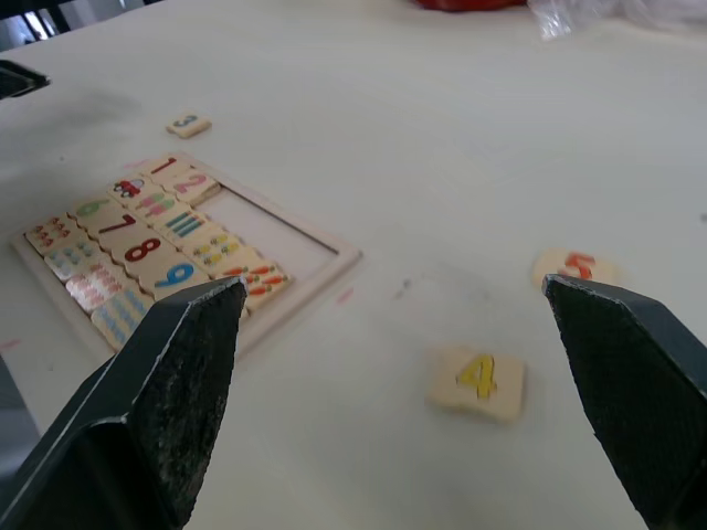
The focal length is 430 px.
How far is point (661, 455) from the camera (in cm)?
6.4
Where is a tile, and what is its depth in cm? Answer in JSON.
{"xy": [475, 381], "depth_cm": 17.0}
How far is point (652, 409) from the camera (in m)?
0.07
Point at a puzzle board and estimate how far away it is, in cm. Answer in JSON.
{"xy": [172, 225], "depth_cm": 26.5}
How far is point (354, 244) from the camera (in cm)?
23.8
